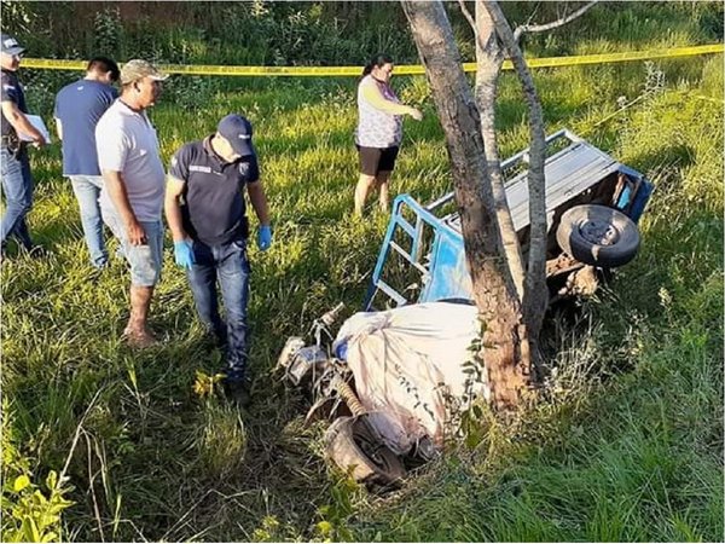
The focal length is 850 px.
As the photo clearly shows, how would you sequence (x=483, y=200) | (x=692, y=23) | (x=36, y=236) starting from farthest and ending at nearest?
(x=692, y=23) → (x=36, y=236) → (x=483, y=200)

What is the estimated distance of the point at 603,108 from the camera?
28.2 feet

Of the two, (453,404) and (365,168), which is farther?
(365,168)

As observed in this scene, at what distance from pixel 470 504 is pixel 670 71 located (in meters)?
8.12

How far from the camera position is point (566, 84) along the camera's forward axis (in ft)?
30.8

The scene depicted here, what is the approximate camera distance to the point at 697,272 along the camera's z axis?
5199 millimetres

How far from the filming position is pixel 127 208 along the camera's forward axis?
429cm

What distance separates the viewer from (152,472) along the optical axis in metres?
3.83

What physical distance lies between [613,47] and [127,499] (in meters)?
9.42

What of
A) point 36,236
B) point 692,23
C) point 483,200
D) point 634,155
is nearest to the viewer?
point 483,200

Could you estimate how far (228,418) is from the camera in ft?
13.1

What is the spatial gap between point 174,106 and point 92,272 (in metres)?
3.78

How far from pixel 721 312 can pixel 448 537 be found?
7.49 feet

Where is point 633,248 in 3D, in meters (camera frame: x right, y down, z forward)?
(1.43, -0.12, 4.47)

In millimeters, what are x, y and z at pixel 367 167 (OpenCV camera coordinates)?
(39, -752, 6125)

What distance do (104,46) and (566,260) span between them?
23.8ft

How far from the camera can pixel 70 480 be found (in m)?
3.58

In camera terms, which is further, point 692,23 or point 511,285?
point 692,23

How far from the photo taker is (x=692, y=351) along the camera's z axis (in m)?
4.07

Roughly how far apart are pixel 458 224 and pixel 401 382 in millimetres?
1068

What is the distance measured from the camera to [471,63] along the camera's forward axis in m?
10.1

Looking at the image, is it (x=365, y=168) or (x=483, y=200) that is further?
(x=365, y=168)

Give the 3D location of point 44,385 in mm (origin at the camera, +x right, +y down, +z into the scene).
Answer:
(-1513, 537, 4043)
